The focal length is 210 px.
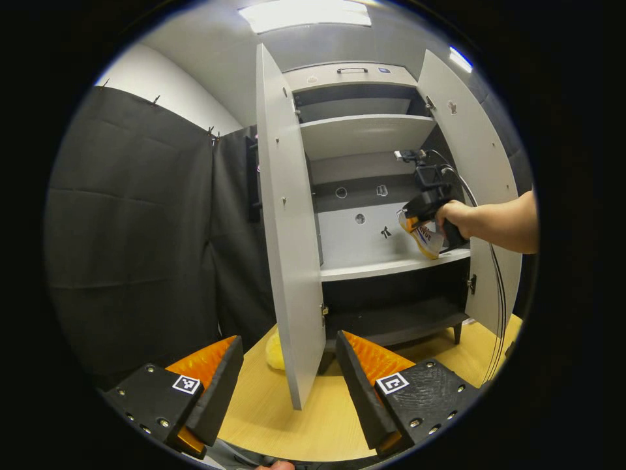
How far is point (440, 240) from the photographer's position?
410mm

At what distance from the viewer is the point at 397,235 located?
0.70 m

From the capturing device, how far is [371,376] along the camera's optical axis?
0.08 meters

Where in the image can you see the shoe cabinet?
(368, 134)

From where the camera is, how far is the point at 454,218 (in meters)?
0.32

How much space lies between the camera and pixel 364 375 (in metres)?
0.08

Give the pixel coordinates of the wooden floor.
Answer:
[276,418]

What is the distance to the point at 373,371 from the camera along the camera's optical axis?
0.283 feet

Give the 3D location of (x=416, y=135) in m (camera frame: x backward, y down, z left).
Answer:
(-0.581, -0.388, -0.371)

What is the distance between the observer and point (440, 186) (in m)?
0.35

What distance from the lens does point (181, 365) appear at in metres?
0.08

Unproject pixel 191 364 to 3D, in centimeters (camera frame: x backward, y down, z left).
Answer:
(-8.2, 8.6, 6.7)

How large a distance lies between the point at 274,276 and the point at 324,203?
1.751ft
